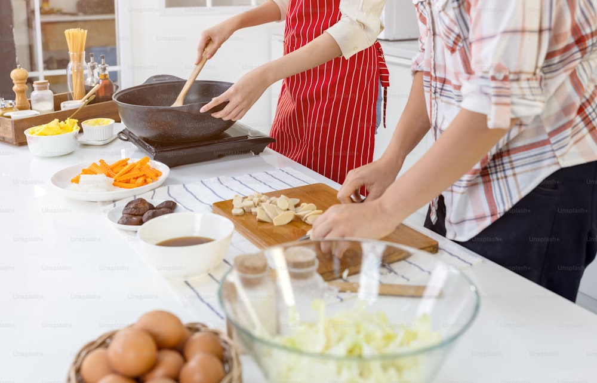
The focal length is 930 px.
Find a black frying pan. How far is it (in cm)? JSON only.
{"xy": [167, 118], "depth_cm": 191.5}
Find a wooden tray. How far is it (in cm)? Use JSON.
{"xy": [301, 228], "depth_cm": 159.4}
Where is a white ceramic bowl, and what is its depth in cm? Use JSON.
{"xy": [184, 254], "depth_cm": 141.3}
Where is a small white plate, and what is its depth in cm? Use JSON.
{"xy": [108, 195], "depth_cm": 173.5}
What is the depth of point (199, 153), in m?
1.980
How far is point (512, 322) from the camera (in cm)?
134.6
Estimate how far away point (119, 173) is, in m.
1.819
